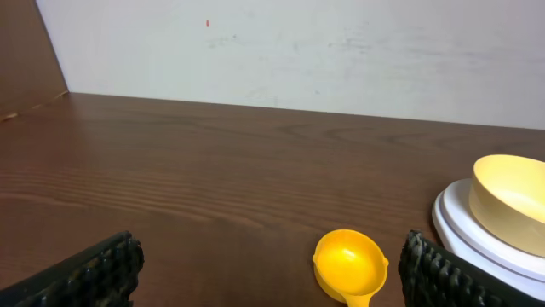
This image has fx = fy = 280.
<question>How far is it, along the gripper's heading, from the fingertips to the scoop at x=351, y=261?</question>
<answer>13.0 centimetres</answer>
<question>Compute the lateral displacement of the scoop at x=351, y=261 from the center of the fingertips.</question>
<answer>right: 7.7 centimetres</answer>
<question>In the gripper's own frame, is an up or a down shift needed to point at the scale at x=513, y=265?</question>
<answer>down</answer>
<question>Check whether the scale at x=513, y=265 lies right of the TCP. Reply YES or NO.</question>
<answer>YES</answer>
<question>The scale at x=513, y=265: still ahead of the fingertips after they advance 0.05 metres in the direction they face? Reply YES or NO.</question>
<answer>YES</answer>
